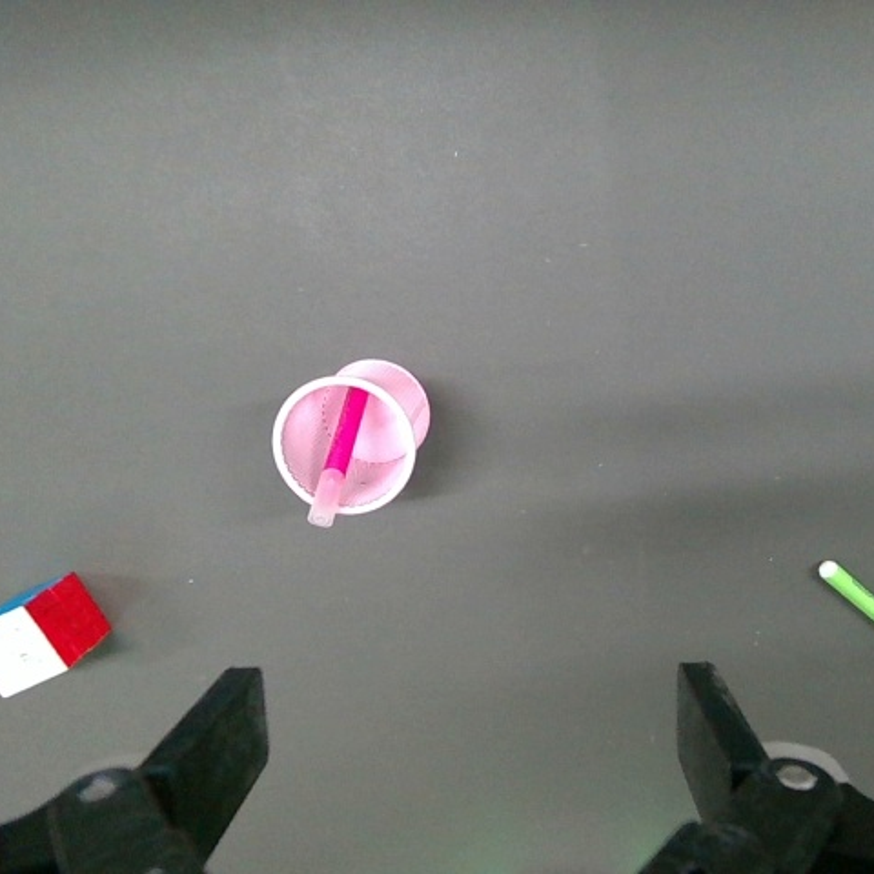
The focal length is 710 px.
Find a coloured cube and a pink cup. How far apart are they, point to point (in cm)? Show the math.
Coloured cube: pixel (42, 632), depth ≈ 52.4 cm
Pink cup: pixel (297, 465), depth ≈ 46.2 cm
Difference across the image ≈ 24.7 cm
Depth difference = 52.4 - 46.2 = 6.2 cm
Straight-line distance = sqrt(difference across the image^2 + depth difference^2) = sqrt(24.7^2 + 6.2^2) = 25.5 cm
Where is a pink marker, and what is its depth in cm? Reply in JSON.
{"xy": [325, 501], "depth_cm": 44.3}
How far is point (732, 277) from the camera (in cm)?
50.7
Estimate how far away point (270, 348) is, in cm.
52.3
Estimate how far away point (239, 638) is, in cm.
58.8
